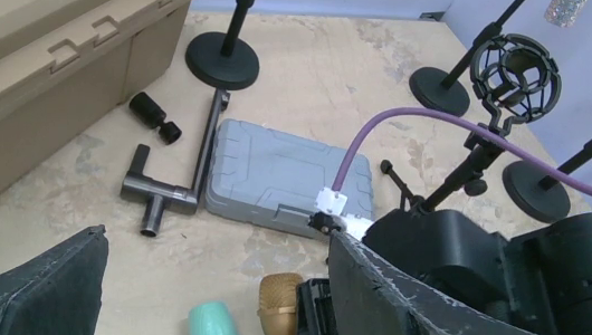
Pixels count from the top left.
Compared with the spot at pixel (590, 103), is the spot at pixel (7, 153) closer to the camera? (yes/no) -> yes
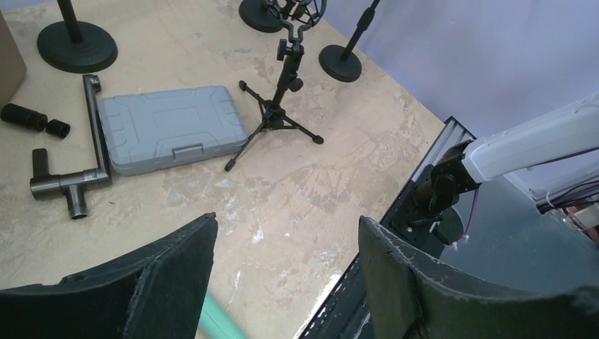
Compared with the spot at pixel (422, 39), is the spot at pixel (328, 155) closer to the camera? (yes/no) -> yes
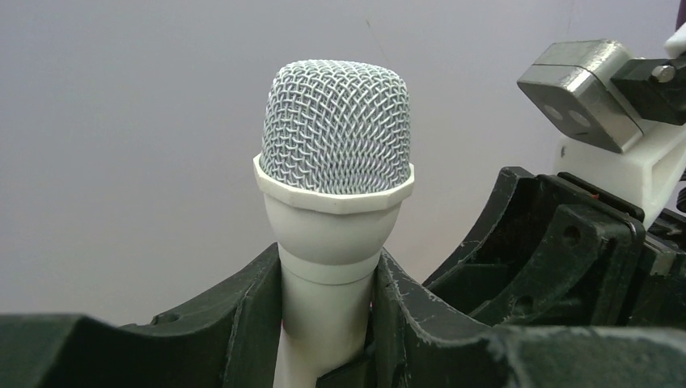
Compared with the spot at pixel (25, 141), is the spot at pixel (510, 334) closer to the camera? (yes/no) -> yes
